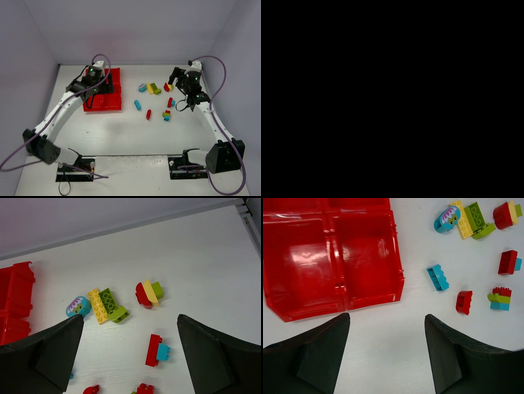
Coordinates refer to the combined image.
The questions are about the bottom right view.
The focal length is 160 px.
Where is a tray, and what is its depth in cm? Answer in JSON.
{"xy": [365, 255], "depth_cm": 36.4}
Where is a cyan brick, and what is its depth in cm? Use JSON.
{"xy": [438, 277], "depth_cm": 37.5}
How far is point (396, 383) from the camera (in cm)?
39.7
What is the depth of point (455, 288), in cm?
42.2
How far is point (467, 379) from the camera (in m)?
0.07
